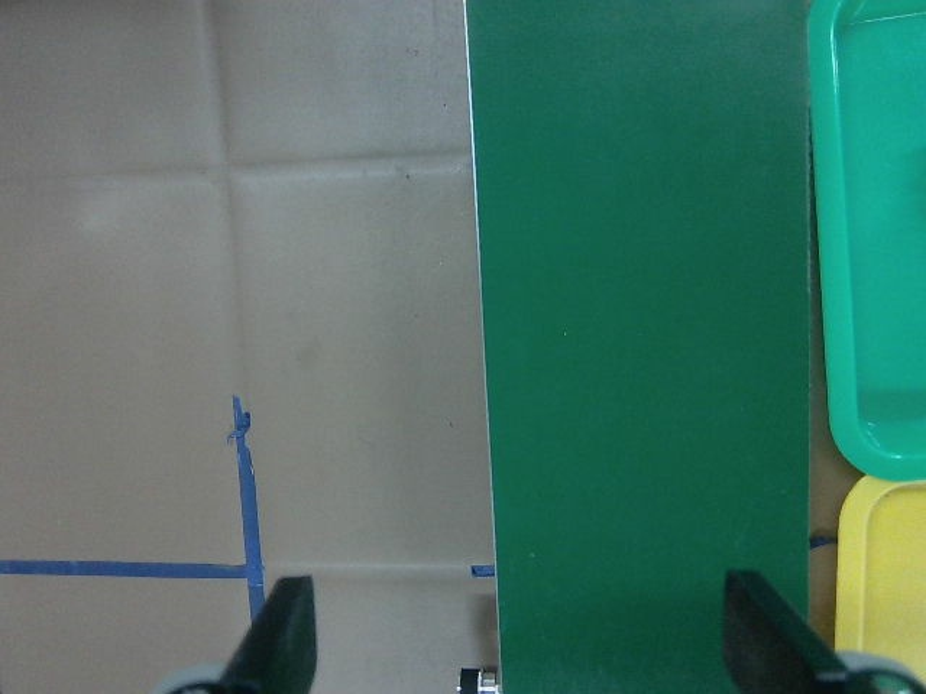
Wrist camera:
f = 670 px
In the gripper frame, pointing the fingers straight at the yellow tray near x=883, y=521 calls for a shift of 8.7 inches right and 2.3 inches down.
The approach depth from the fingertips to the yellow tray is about 8.3 inches.
